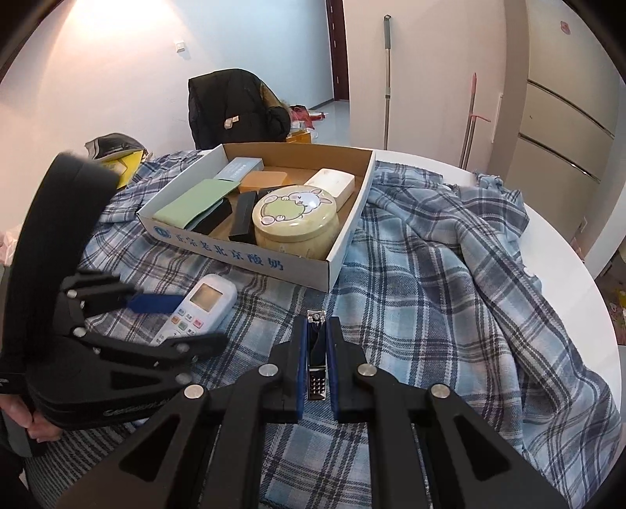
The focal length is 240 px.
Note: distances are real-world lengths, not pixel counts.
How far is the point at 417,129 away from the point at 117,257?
5.088 ft

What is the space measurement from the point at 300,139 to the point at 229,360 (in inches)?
88.37

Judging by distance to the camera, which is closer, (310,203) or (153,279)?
(310,203)

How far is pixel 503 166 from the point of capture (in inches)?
31.91

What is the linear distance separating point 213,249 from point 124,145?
640mm

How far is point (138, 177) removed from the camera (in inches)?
15.52

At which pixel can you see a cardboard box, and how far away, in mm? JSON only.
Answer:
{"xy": [250, 254], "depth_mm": 187}

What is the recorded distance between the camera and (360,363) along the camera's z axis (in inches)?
3.40

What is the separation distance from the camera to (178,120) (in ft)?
4.916

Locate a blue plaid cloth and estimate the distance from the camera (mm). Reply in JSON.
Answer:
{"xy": [450, 297], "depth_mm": 169}

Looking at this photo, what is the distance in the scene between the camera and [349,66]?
3.649ft

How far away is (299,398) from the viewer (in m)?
0.071

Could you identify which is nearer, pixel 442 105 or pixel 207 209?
pixel 207 209

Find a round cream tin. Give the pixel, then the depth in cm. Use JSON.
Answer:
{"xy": [295, 223], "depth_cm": 17.5}

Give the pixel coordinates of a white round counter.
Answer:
(563, 250)

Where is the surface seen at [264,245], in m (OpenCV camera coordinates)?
(-0.038, -0.013, 0.188)

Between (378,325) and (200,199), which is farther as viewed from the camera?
(200,199)

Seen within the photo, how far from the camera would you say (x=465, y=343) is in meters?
0.142

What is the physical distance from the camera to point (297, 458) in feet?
0.365

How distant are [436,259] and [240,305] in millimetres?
170

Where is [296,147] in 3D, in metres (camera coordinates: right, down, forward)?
(-0.020, -0.154, 0.298)

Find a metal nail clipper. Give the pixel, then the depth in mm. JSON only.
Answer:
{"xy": [316, 352], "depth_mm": 109}
